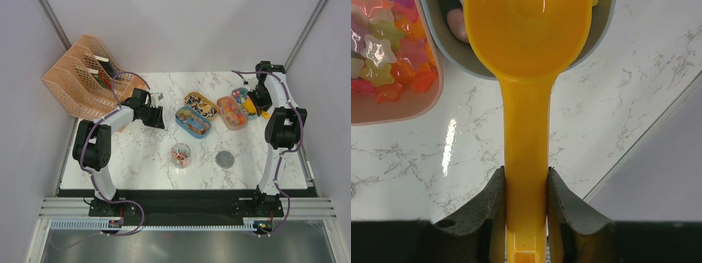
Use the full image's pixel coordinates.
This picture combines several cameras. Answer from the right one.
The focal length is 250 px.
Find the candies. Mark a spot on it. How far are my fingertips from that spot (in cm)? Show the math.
Where the fingertips would meet: pixel (528, 175), depth ≈ 14.9 cm
Candies: pixel (372, 50), depth ≈ 15.9 cm
Ahead = object depth − fingertip depth = 15.9 − 14.9 = 1.0 cm
Right of the fingertips ≈ -10.0 cm
Down from the fingertips ≈ -7.8 cm
Total distance = √(ahead² + right² + down²) = √(1.0² + (-10.0)² + (-7.8)²) = 12.7 cm
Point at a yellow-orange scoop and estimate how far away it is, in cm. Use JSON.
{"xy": [526, 108], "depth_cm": 10.6}
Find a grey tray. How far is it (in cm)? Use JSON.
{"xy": [602, 24], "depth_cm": 14.9}
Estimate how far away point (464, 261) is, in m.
0.052
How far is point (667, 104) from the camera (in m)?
0.264
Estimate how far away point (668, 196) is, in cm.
32.5
